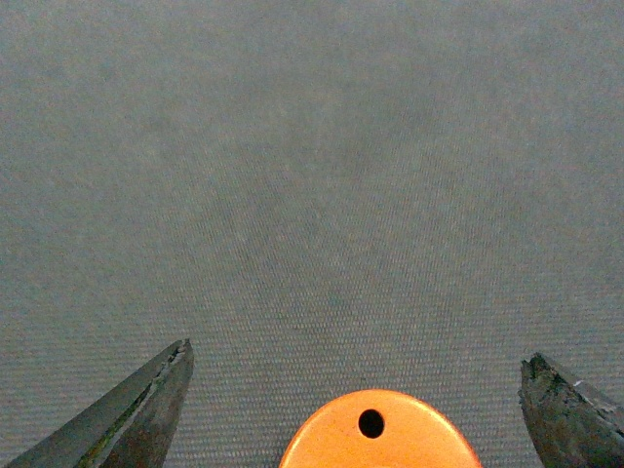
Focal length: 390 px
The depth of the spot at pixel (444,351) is 6.6 in.
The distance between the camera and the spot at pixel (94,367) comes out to 6.6 in.
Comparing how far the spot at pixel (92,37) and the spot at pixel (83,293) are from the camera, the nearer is the spot at pixel (83,293).
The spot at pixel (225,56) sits 10.7 in from the camera.
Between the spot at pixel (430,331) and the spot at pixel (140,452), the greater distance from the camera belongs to the spot at pixel (430,331).
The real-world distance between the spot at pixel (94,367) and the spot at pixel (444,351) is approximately 5.9 in.
